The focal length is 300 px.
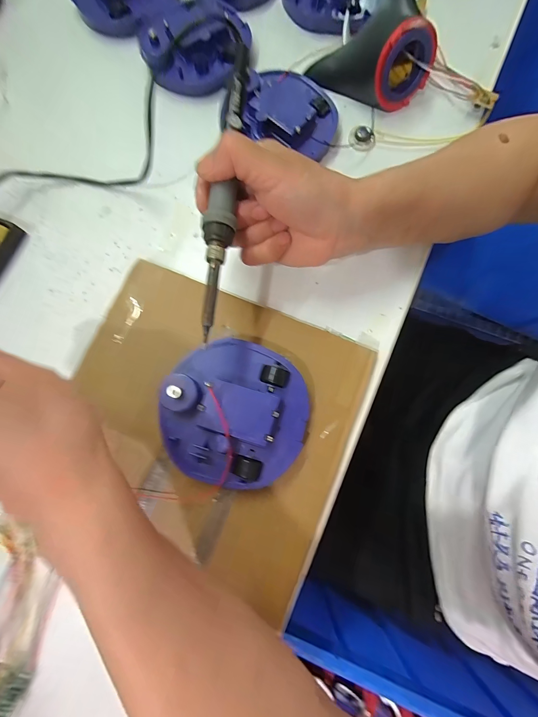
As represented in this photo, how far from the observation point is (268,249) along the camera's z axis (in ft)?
0.702

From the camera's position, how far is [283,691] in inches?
5.91

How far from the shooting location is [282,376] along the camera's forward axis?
9.11 inches

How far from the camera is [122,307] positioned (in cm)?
25.8

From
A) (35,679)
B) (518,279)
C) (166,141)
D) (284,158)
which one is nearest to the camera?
(284,158)

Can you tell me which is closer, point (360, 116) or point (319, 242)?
point (319, 242)

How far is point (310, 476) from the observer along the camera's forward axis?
233 millimetres

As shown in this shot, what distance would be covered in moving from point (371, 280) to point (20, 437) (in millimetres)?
267

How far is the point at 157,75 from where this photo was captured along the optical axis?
29.6 cm

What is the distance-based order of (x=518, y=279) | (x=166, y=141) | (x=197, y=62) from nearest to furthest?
(x=197, y=62) → (x=166, y=141) → (x=518, y=279)

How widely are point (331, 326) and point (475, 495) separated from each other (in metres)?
0.207

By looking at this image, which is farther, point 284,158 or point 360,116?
point 360,116

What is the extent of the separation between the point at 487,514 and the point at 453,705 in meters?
0.338

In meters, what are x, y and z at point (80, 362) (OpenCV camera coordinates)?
(-0.158, 0.003, 0.250)

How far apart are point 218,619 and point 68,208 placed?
342mm

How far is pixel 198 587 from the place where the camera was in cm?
15.2

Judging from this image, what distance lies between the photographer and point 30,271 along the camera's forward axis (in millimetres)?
267

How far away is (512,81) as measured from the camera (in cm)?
60.1

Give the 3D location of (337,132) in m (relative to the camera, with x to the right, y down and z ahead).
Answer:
(0.066, -0.220, 0.289)

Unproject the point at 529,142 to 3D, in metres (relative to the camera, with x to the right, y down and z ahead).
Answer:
(0.200, -0.166, 0.228)

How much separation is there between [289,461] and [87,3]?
1.631 ft

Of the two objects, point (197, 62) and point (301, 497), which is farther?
point (197, 62)

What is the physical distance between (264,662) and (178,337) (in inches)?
8.34
